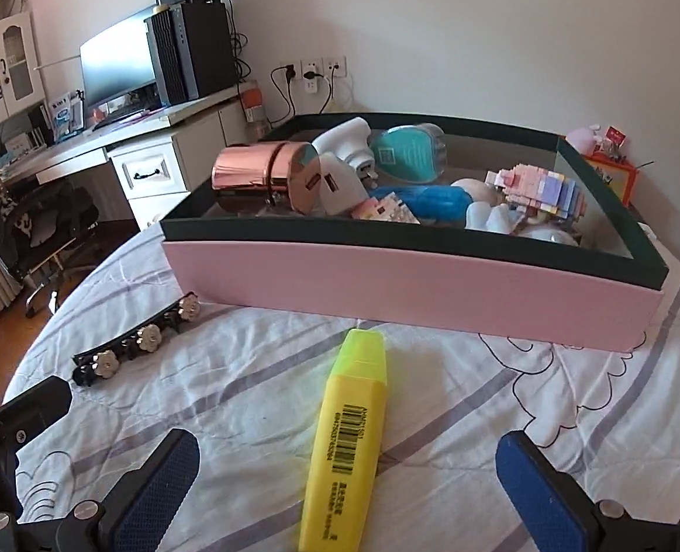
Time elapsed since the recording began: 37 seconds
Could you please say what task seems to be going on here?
The gripper seems to be about to pick up an item from the bed, perhaps to put it in the box.
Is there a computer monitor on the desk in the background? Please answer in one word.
Yes
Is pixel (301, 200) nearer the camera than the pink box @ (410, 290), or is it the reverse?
The pink box @ (410, 290), by the look of it.
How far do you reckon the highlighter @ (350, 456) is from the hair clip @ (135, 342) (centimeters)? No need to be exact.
Somewhere around 14 centimeters.
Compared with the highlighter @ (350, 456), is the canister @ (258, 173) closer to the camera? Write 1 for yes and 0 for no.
0
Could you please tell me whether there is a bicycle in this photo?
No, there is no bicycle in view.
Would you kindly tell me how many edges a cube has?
A cube has 12 edges.
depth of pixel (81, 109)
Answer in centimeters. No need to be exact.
Depth: 145 centimeters.
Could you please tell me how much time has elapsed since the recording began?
37 seconds
